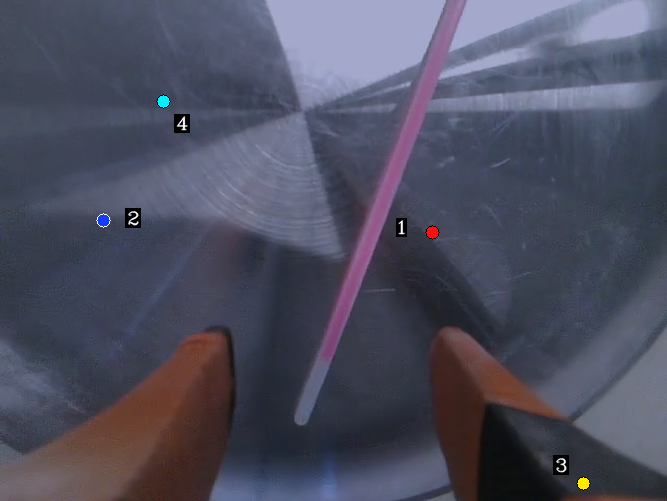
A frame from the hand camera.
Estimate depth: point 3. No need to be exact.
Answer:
63 millimeters
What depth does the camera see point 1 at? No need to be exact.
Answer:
169 millimeters
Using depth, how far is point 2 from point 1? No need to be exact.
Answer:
103 millimeters
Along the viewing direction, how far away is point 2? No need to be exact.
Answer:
158 millimeters
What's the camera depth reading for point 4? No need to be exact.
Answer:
153 millimeters
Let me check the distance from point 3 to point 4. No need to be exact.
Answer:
139 millimeters
